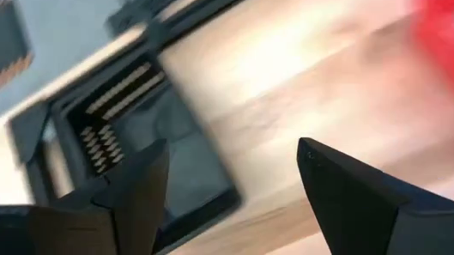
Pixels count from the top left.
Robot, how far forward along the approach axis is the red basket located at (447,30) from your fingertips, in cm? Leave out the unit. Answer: 9
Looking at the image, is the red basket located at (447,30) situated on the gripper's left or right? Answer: right
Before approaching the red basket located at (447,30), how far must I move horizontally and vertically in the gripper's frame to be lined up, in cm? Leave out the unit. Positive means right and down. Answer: [15, -4]
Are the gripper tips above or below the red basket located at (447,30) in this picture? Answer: below
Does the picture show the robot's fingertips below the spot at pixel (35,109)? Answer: yes
